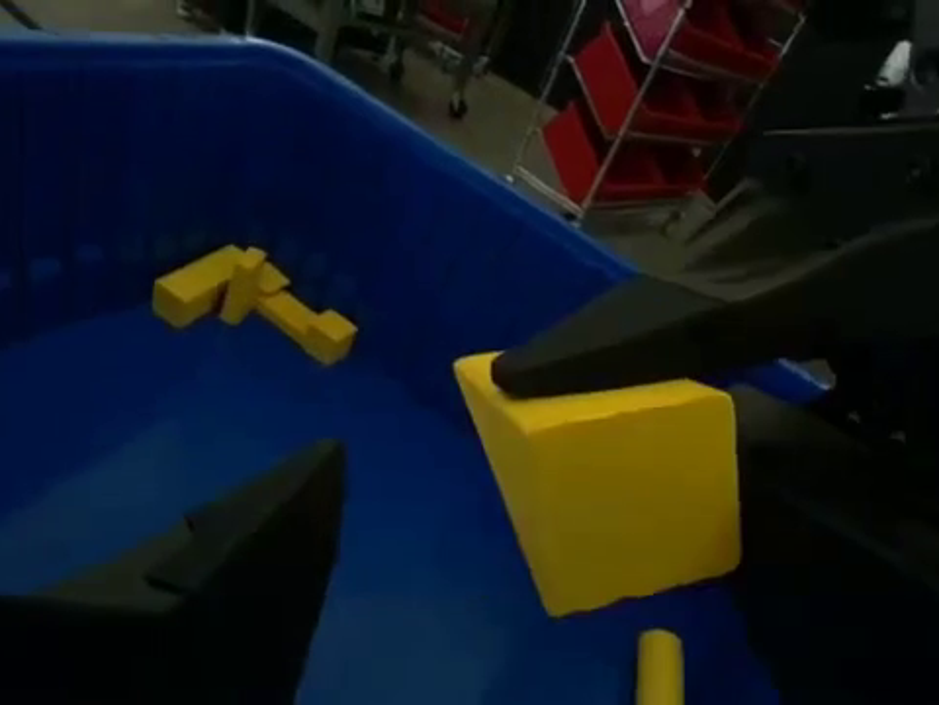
Operator: Looking at this shot, is the yellow cylinder at [658, 666] on the right side of the fingertips?
Robot: yes
Operator: Moving the yellow wedge-shaped block at [245, 275] toward the yellow cylinder at [658, 666]: is that a move to the left or to the right in this view?
Robot: right
Operator: The yellow wedge-shaped block at [245, 275] remains still. In the picture, must the yellow cylinder at [658, 666] travel down or up to get to it?
Robot: up
